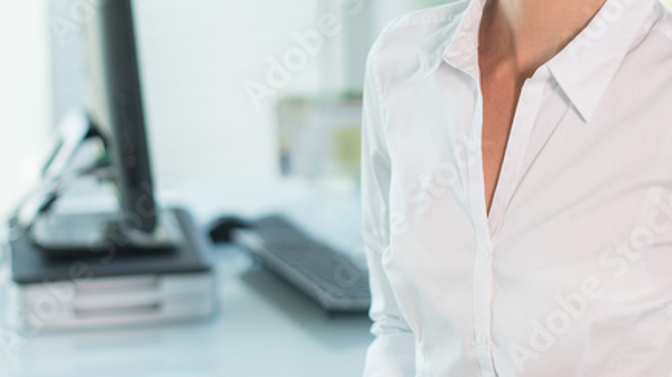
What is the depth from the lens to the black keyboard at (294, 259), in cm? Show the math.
Edges: (251, 222), (369, 307)
Actual size parallel to the image plane ≈ 19.5 cm
Apparent size = √((369 - 251)² + (307 - 222)²) = 145 px
Focal length ≈ 1470 px
Distance = focal length · actual size / apparent size = 1470 · 19.5 / 145 = 197.7 cm
